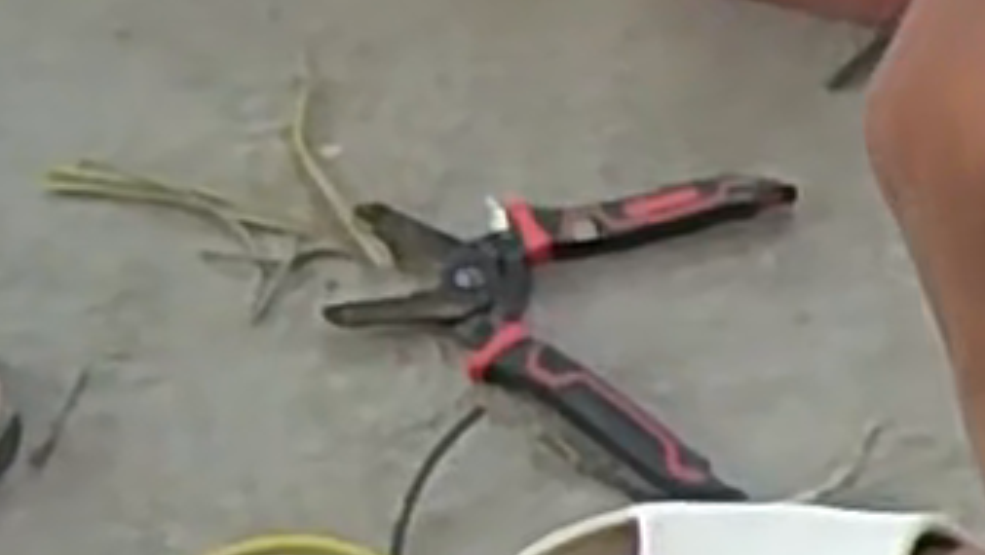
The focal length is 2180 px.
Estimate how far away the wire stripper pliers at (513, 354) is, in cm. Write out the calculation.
Opposite edges: (354, 209), (790, 206)
Physical span parallel to the image plane ≈ 15.7 cm
Span in the image = √((790 - 354)² + (209 - 206)²) = 436 px
Distance = focal length × physical span / span in the image = 2180 × 15.7 / 436 = 78.5 cm
